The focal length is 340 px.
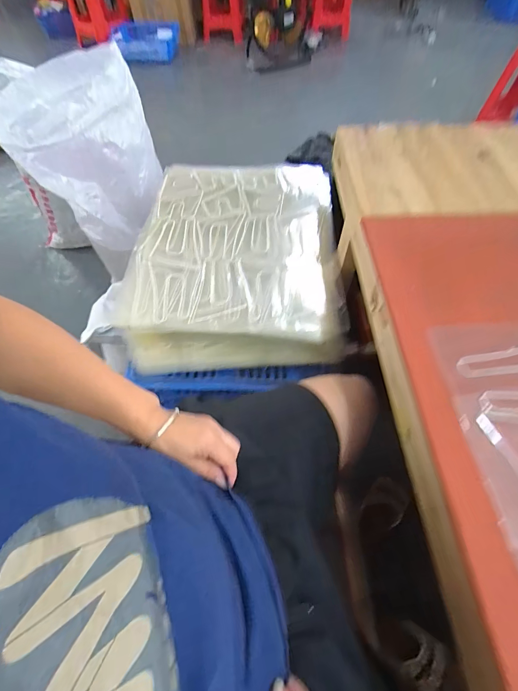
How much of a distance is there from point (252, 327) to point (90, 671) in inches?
21.56

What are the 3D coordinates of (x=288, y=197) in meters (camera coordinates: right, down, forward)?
(0.075, -0.380, 0.861)

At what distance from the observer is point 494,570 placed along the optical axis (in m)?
0.309

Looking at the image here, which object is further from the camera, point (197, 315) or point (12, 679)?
point (197, 315)

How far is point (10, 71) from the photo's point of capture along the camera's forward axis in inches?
40.46

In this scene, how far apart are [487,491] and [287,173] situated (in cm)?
85.6

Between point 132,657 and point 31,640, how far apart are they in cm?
5.1

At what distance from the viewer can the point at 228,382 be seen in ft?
2.424

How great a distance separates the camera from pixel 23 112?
0.964 meters

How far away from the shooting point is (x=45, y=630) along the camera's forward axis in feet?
0.475

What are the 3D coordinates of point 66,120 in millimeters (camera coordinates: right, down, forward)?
(-532, -620, 925)

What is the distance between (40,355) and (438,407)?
45.8 cm

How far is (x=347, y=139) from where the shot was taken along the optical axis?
0.731 m

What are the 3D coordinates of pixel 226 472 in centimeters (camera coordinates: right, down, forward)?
(-3.8, 14.8, 38.9)

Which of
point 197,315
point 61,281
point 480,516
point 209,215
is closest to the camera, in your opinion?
point 480,516

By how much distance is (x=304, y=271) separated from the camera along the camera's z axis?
737 millimetres

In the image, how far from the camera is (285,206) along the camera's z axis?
0.844m

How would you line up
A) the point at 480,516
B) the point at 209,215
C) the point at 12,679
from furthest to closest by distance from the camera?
the point at 209,215
the point at 480,516
the point at 12,679

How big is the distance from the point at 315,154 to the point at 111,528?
3.764 ft

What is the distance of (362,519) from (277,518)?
0.636 m

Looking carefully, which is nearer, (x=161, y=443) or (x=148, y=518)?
(x=148, y=518)

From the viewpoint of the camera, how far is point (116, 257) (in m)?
1.213

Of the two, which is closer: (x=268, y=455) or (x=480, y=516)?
(x=480, y=516)
